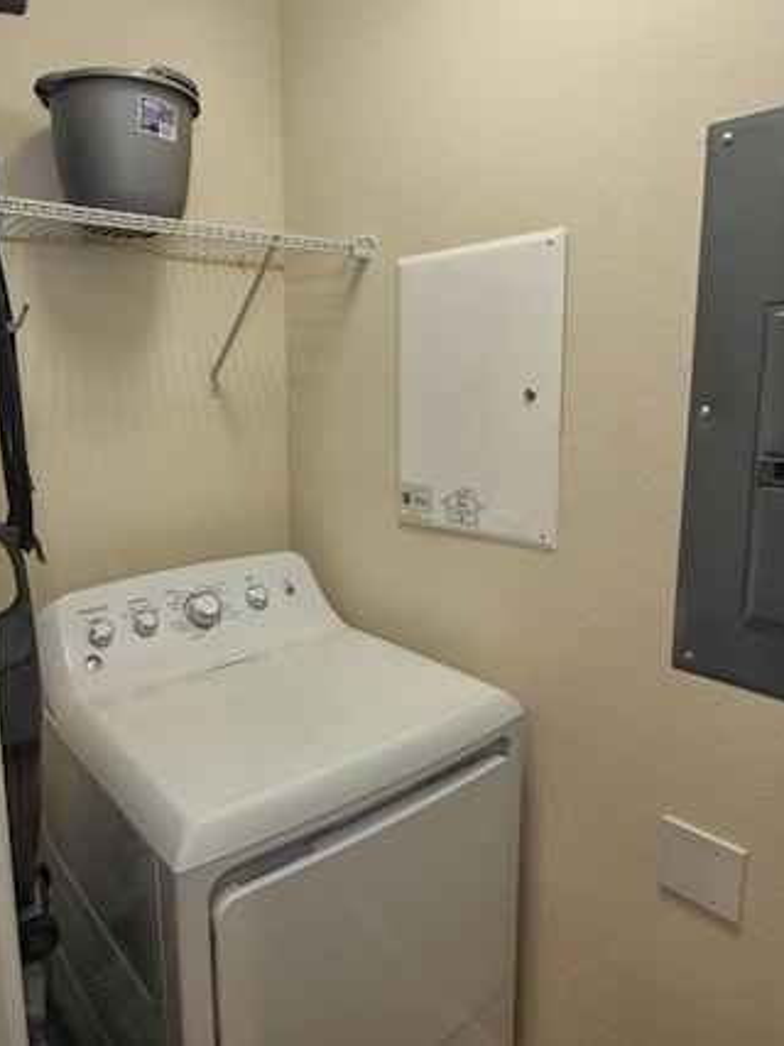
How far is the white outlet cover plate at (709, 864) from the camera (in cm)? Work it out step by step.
Edge pixels: (662, 816), (740, 925)
Real span ≈ 19.1 cm
Span in pixels = √((740 - 662)² + (925 - 816)²) = 134 px
Focal length ≈ 730 px
Distance from the camera = focal length × real span / span in pixels = 730 × 19.1 / 134 = 104.1 cm
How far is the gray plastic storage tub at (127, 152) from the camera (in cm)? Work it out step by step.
Edge pixels: (36, 96), (199, 96)
Real span ≈ 25.8 cm
Span in pixels = 199 - 36 = 163 px
Distance from the camera = focal length × real span / span in pixels = 730 × 25.8 / 163 = 115.5 cm
